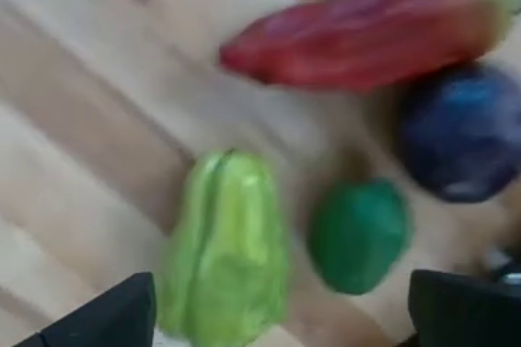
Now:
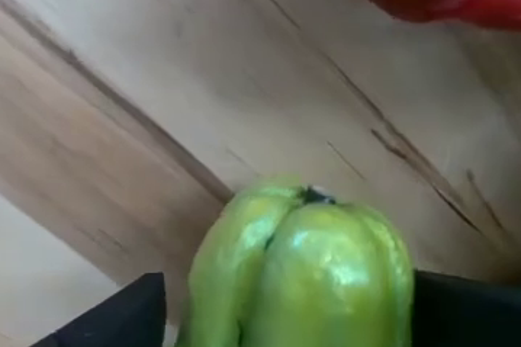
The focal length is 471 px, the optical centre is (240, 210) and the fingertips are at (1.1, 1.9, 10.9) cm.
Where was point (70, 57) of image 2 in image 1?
[126, 99]
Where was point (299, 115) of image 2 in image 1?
[226, 120]
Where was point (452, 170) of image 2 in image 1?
[293, 143]
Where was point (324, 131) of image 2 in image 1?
[236, 127]
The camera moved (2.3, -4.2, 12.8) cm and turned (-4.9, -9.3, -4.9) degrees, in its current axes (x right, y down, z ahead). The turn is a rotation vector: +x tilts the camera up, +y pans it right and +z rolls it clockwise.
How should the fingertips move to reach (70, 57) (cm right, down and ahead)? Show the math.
Same point in image 1: (126, 99)
Lens distortion: small
Corrected for the turn = (126, 99) rotated by (4.9, 9.3, 4.9) degrees = (214, 53)
Disparity in x = 214 - 70 = 144 px
Pixels from centre = 214 - 240 = -26 px
Depth = (focal length * move right - pixels from centre * move ahead) / disparity = (471 * 2.3 - (-26) * 12.8) / 144 = (1083.3 - (-332.8)) / 144 = 1416.1 / 144 = 9.8 cm
Right of the camera = (x - centre x) * depth / focal length = (70 - 240) * 9.8 / 471 = -3.5 cm
Down from the camera = (y - centre y) * depth / focal length = (57 - 210) * 9.8 / 471 = -3.2 cm
Offset = (right, down, depth) - fingertips = (-3.5, -3.2, 9.8) - (1.1, 1.9, 10.9) = (-4.6, -5.1, -1.1) cm
Would the fingertips close on that exact spot? no
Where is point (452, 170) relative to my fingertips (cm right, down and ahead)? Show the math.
Same point in image 1: (293, 143)
Lens distortion: small
Corrected for the turn = (293, 143) rotated by (4.9, 9.3, 4.9) degrees = (382, 107)
Disparity in x = 382 - 452 = -70 px
Pixels from centre = 382 - 240 = 142 px
Depth = (focal length * move right - pixels from centre * move ahead) / disparity = (471 * 2.3 - 142 * 12.8) / (-70) = (1083.3 - 1817.6) / (-70) = -734.3 / (-70) = 10.5 cm
Right of the camera = (x - centre x) * depth / focal length = (452 - 240) * 10.5 / 471 = 4.7 cm
Down from the camera = (y - centre y) * depth / focal length = (170 - 210) * 10.5 / 471 = -0.9 cm
Offset = (right, down, depth) - fingertips = (4.7, -0.9, 10.5) - (1.1, 1.9, 10.9) = (3.6, -2.8, -0.4) cm
Would the fingertips close on that exact spot? no
